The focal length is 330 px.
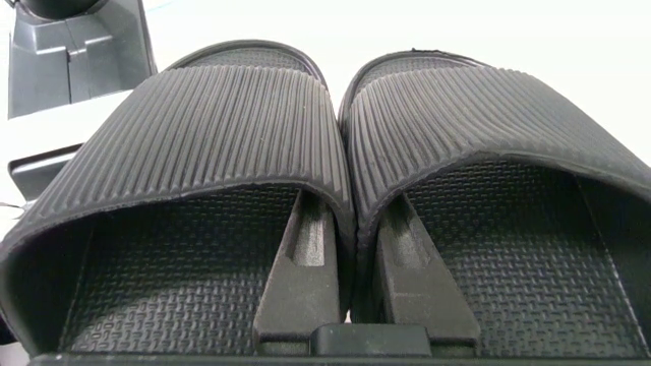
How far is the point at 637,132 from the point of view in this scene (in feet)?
1.10

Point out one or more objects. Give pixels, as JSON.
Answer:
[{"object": "black slippers", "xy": [244, 151]}]

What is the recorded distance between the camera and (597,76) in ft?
1.18

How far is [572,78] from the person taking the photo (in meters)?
0.36

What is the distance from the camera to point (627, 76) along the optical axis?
0.35 meters
